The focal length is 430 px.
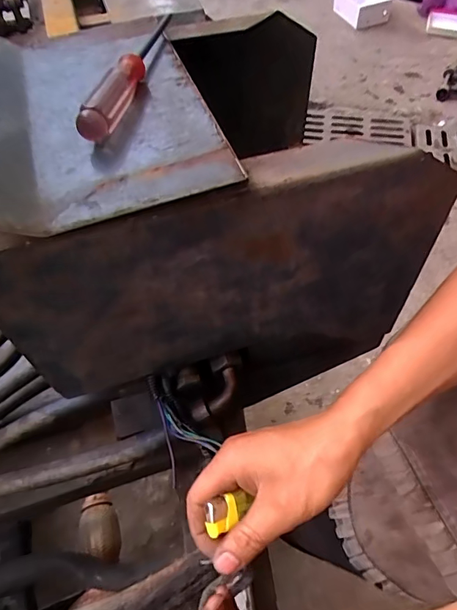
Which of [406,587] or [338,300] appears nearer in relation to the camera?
[338,300]

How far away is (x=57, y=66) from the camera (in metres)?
0.362

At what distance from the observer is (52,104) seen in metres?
0.315

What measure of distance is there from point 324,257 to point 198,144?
131 millimetres

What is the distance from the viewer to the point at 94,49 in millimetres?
373

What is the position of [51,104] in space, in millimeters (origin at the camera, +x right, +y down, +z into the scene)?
(-131, -148, 314)

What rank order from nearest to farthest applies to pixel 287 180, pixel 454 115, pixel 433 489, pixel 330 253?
pixel 287 180 → pixel 330 253 → pixel 433 489 → pixel 454 115

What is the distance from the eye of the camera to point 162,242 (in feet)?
0.890

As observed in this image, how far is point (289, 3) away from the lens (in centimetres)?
242.9

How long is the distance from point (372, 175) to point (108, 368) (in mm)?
257

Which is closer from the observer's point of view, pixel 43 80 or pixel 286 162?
pixel 286 162

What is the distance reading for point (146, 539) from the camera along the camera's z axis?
1.151 m

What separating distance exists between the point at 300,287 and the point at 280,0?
2687mm

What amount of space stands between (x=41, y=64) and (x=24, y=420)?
327mm

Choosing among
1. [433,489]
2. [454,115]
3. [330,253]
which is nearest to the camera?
[330,253]

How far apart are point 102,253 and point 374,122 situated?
90.31 inches

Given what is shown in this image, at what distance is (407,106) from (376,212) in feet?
7.565

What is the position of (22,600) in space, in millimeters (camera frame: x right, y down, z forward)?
(-316, 453, 652)

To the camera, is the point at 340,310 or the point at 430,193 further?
the point at 340,310

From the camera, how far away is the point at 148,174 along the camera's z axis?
260 millimetres

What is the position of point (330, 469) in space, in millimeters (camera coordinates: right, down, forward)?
(66, 107, 276)

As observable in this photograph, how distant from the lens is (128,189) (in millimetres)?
253

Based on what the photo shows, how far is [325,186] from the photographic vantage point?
0.274 metres
